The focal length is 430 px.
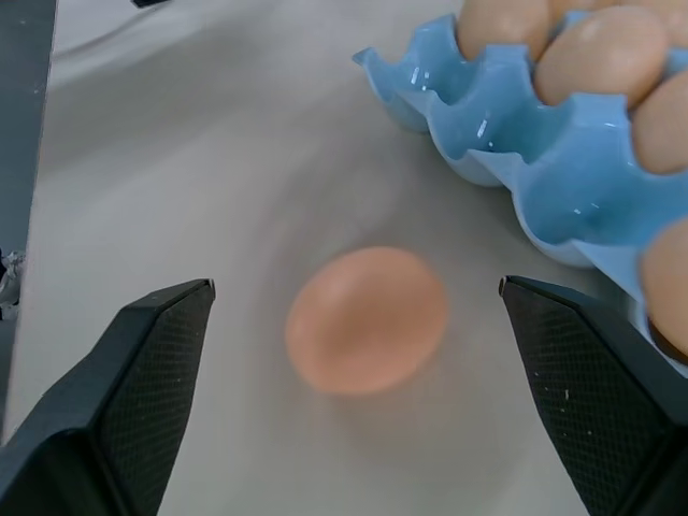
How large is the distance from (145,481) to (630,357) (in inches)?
3.00

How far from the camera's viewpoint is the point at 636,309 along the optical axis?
0.436 ft

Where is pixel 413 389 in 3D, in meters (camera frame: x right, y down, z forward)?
(0.023, 0.041, 0.132)

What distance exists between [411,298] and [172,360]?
0.293ft

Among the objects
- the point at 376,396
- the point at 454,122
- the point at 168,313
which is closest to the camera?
the point at 168,313

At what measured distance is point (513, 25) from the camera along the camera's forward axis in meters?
0.190

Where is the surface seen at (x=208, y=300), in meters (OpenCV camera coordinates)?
(-0.031, 0.010, 0.099)

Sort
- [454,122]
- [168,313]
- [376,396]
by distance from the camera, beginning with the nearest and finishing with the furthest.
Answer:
[168,313] → [376,396] → [454,122]

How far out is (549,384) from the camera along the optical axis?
0.264 ft

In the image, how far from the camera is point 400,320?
142 millimetres

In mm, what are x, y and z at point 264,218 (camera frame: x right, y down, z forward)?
(-33, -18, 190)

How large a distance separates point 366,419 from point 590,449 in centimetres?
7.2

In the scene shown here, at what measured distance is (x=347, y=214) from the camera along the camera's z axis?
0.606 feet

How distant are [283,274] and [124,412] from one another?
10.7 cm

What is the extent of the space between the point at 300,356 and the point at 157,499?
0.239ft

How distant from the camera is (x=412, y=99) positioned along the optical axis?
0.640ft

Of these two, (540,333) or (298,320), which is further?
(298,320)

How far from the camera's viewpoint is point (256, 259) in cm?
17.4

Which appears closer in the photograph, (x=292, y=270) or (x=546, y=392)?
(x=546, y=392)

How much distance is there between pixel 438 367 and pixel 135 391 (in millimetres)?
95

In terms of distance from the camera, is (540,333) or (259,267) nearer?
(540,333)

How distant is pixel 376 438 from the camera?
0.418 feet

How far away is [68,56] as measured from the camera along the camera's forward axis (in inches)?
12.54
